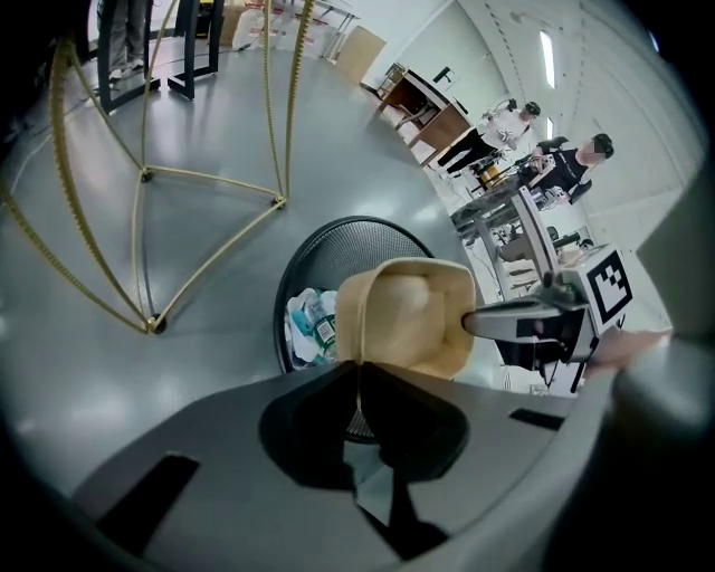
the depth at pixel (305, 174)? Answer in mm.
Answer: 494 millimeters
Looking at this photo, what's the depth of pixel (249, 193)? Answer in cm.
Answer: 38.2 centimeters
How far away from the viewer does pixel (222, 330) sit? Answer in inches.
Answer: 11.2 inches
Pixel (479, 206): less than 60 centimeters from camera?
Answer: no
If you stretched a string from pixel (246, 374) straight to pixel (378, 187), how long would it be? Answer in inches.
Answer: 30.4 inches
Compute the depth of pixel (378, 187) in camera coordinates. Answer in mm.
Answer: 659 millimeters
